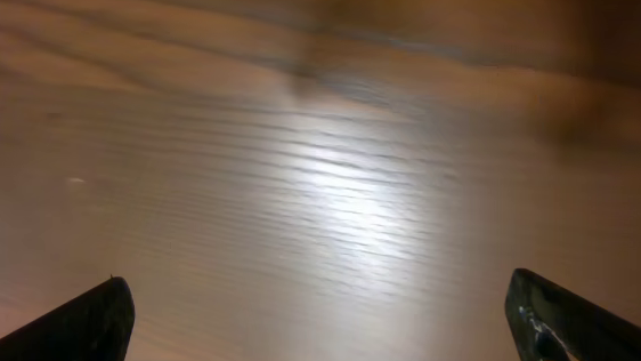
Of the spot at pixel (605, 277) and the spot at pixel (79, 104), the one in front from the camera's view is the spot at pixel (605, 277).
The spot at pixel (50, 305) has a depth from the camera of 26.0 cm.
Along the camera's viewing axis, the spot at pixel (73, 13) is 14.2 cm out.
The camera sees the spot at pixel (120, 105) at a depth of 15.8 cm.
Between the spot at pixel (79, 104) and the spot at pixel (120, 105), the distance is 2.3 cm.
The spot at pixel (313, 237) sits 16.3 cm from the camera.
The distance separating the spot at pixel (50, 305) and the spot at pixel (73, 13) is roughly 21.7 cm.
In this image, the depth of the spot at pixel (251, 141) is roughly 14.9 cm.
